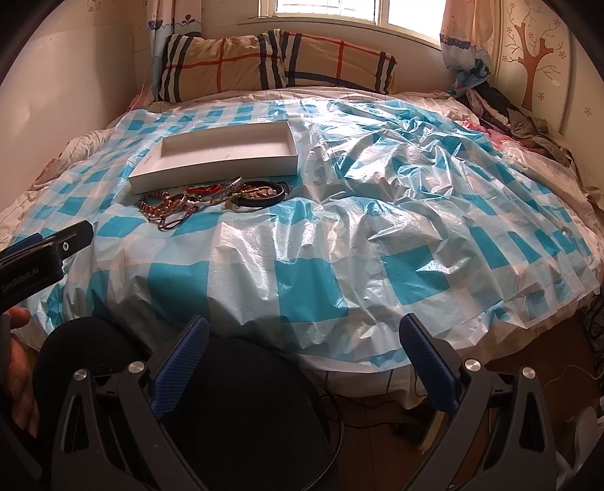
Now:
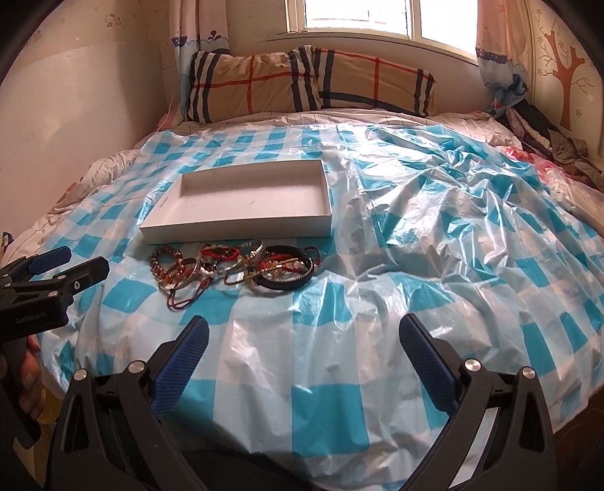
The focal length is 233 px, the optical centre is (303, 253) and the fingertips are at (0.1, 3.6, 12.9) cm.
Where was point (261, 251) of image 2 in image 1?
[239, 182]
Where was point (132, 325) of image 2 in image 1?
[128, 241]
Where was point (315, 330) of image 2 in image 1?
[290, 227]
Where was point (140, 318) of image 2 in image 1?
[134, 236]
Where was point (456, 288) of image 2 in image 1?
[406, 205]
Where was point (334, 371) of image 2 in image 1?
[308, 249]
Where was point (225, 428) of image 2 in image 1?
[217, 301]
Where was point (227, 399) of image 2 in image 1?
[219, 276]
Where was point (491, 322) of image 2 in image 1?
[438, 222]
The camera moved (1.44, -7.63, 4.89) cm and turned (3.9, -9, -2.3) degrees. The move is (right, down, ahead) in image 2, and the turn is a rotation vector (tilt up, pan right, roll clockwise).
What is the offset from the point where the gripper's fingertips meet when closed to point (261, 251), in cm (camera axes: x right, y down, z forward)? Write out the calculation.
Match in image 1: (239, 182)
Lens distortion: too large to triangulate
Estimated depth ~ 27.5 cm
Right of the camera = (x - centre x) * depth / focal length = (261 - 303) * 27.5 / 233 = -5.0 cm
Down from the camera = (y - centre y) * depth / focal length = (251 - 253) * 27.5 / 233 = -0.2 cm
Offset = (right, down, depth) - fingertips = (-5.0, -0.2, 27.5) - (0.1, 3.6, 12.9) = (-5.1, -3.8, 14.6) cm
Between the fingers? no
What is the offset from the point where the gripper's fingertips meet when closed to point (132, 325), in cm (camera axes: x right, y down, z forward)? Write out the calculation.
Match in image 1: (128, 241)
Lens distortion: too large to triangulate
Estimated depth ~ 17.4 cm
Right of the camera ~ -16.7 cm
Down from the camera ~ 7.0 cm
Offset = (right, down, depth) - fingertips = (-16.7, 7.0, 17.4) - (0.1, 3.6, 12.9) = (-16.8, 3.4, 4.5) cm
Between the fingers? no
